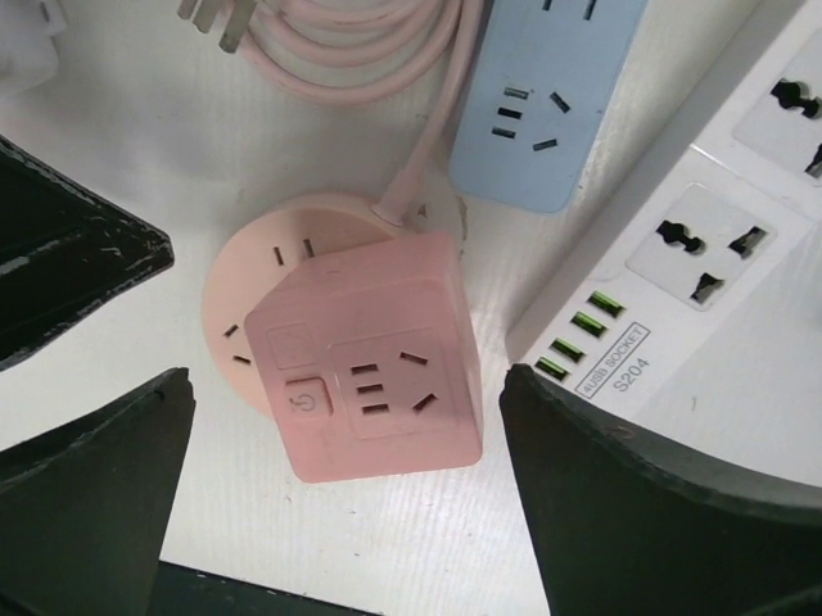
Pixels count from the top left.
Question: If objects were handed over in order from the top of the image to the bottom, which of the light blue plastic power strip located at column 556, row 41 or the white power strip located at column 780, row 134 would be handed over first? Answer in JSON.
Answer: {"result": "the light blue plastic power strip"}

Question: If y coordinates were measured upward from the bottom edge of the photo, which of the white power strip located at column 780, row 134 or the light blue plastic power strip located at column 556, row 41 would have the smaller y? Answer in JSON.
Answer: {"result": "the white power strip"}

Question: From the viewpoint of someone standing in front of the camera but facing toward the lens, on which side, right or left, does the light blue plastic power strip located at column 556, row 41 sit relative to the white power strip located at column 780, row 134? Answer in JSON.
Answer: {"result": "right"}

